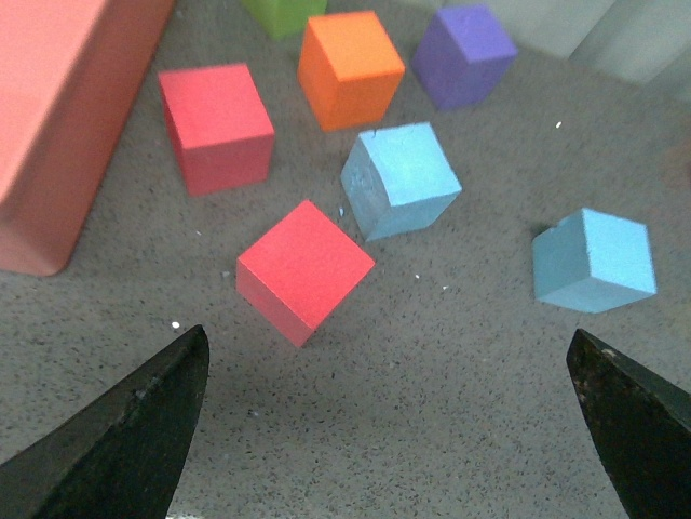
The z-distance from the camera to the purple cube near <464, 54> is 36.1 cm.
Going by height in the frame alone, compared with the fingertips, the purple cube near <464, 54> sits higher.
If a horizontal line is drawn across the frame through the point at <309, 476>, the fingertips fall above it.
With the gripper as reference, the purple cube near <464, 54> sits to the right.
